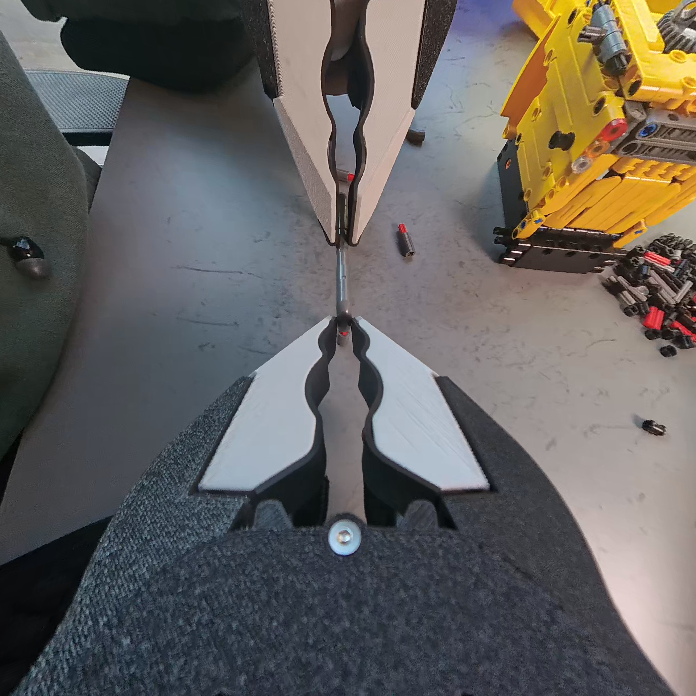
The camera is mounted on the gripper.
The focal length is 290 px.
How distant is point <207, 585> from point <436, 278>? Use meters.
0.198 meters
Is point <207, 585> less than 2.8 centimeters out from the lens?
no
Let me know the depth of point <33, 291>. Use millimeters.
154 millimeters
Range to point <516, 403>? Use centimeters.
17.9 centimeters
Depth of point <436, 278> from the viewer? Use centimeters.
20.4 centimeters
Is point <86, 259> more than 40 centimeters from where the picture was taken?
no
